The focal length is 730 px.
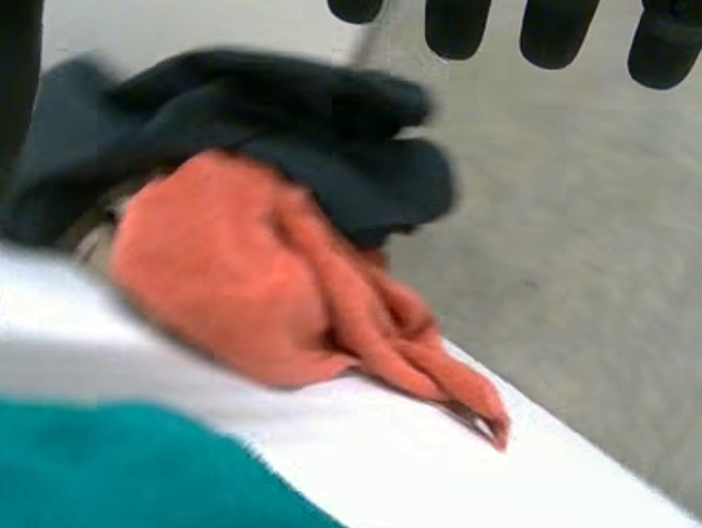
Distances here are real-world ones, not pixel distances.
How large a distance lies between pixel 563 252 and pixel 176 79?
16.50 inches

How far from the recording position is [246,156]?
523mm

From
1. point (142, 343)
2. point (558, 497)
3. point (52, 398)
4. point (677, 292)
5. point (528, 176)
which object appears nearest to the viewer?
point (52, 398)

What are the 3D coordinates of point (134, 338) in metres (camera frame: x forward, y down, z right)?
(0.428, 0.045, -0.130)

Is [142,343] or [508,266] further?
[508,266]

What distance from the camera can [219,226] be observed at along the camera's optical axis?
459 mm

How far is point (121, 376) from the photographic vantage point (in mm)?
382

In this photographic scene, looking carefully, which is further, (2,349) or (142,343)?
(142,343)

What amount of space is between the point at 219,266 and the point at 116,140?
107mm

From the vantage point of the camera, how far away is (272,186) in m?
0.516

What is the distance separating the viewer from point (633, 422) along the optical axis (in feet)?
2.178

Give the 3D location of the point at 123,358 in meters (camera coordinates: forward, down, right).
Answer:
(0.402, 0.053, -0.129)

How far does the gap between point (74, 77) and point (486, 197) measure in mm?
448

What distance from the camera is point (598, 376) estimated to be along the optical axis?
69.0 cm

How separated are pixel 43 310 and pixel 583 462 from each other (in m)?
0.446

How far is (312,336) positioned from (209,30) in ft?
1.602

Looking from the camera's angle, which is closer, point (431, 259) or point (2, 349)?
point (2, 349)

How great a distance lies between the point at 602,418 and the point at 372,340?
290mm

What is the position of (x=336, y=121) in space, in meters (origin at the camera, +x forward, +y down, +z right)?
(0.554, -0.107, -0.012)

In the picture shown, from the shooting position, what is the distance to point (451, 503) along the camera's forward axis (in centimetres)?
41.6

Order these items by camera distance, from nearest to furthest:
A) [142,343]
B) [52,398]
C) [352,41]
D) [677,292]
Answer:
[52,398] → [142,343] → [677,292] → [352,41]

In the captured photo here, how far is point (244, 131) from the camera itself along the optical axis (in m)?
0.530

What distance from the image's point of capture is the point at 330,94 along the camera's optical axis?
0.523 m
